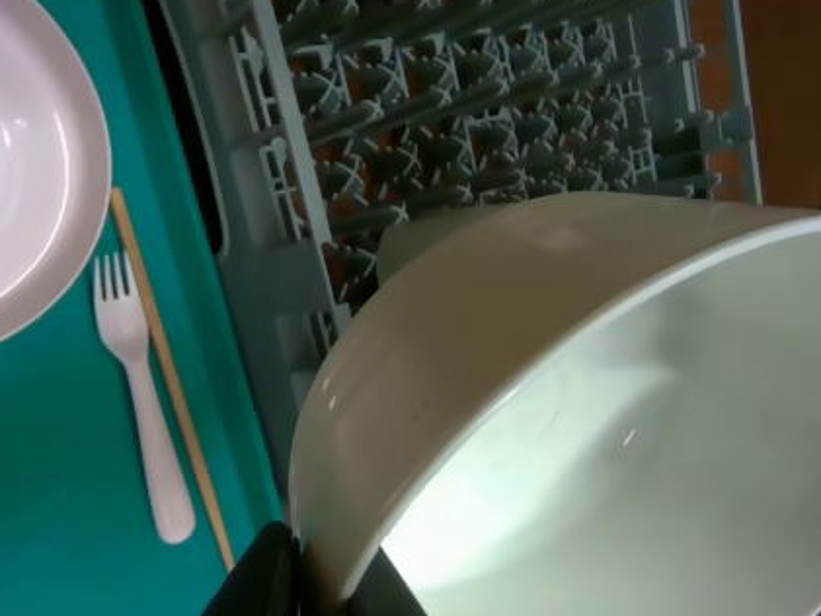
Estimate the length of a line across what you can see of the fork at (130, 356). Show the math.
True span ~ 15.9 cm
Endpoints: (105, 255), (176, 543)
Span in pixels = sqrt((176 - 105)**2 + (543 - 255)**2) = 297 px
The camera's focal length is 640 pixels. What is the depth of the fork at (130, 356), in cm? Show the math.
Depth = focal length * true span / span in pixels = 640 * 15.9 / 297 = 34.3 cm
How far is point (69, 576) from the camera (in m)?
0.318
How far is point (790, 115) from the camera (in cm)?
71.5
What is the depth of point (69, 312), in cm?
31.7
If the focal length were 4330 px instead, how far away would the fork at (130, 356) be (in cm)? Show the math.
Depth = focal length * true span / span in pixels = 4330 * 15.9 / 297 = 231.8 cm
